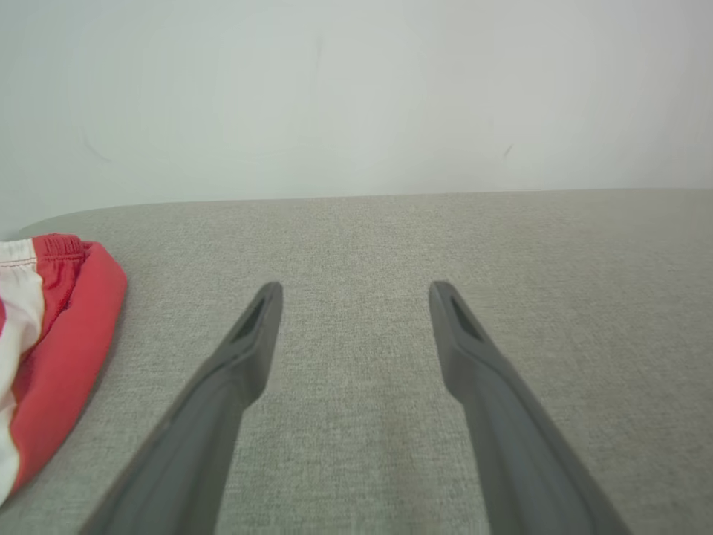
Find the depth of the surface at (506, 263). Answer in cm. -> 25.5 cm
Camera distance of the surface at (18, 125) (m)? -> 0.465 m
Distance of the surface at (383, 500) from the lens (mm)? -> 131 mm
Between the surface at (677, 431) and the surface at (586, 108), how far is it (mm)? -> 502 mm
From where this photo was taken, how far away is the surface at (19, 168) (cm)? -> 49.1 cm
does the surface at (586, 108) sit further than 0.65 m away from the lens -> no
